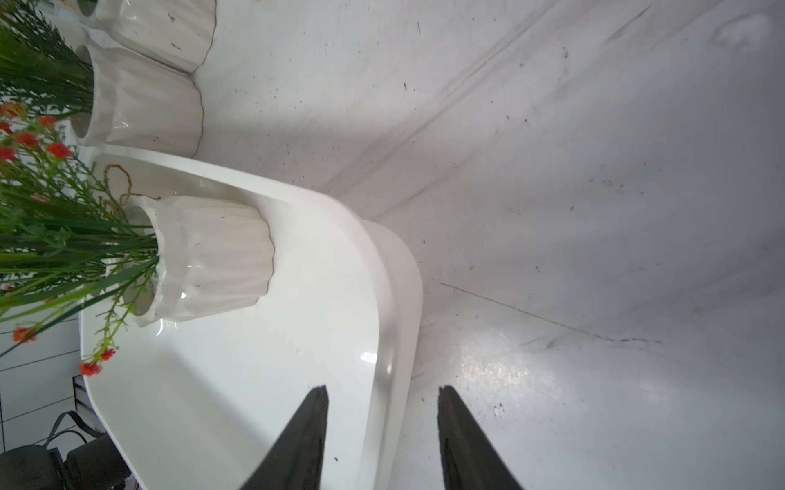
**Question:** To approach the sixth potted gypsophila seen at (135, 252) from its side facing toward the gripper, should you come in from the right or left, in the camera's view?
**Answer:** right

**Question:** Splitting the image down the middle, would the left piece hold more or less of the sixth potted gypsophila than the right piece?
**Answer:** more

